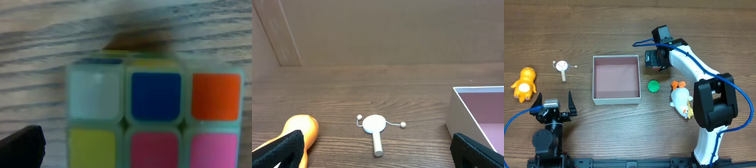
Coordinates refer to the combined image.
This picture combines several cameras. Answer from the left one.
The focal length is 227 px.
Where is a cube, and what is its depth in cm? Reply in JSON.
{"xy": [154, 116], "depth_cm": 6.9}
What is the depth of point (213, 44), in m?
0.125
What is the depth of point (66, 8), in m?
0.122
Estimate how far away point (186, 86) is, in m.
0.069
